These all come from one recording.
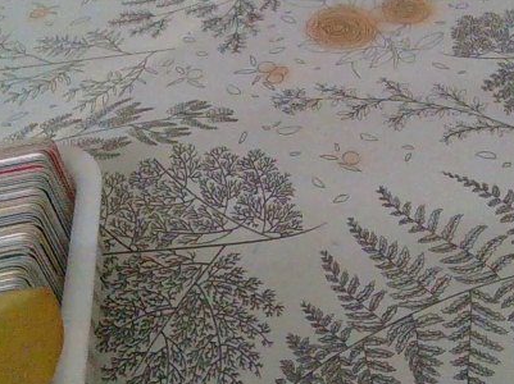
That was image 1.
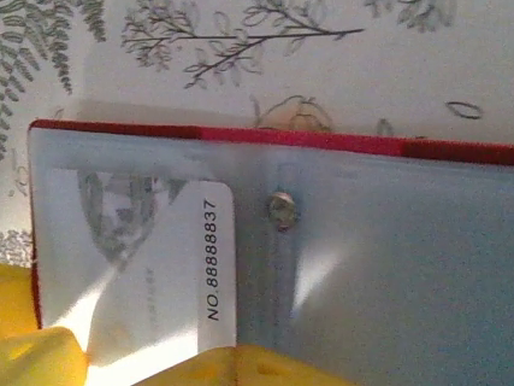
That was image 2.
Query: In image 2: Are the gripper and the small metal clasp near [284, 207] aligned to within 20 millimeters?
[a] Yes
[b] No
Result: b
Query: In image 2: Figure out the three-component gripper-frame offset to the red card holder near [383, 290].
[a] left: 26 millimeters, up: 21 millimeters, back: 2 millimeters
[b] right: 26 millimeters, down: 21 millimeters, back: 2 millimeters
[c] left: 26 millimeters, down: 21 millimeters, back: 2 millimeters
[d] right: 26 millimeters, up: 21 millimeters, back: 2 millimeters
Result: d
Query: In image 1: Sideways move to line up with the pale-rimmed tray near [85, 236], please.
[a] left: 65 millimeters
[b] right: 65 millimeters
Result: a
